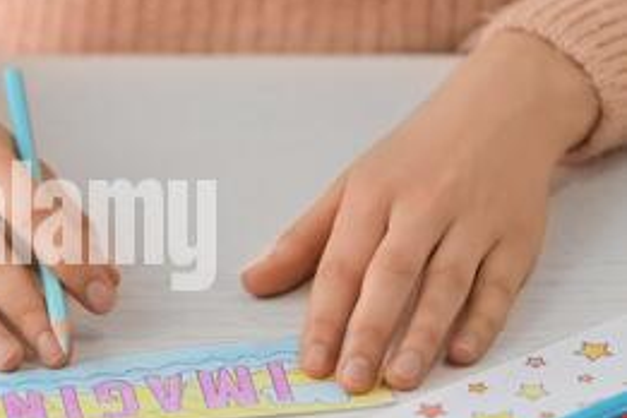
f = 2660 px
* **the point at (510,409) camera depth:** 86 cm
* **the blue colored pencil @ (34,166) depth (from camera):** 95 cm
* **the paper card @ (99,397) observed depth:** 87 cm
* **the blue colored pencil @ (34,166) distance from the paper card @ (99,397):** 12 cm
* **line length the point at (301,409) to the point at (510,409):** 7 cm
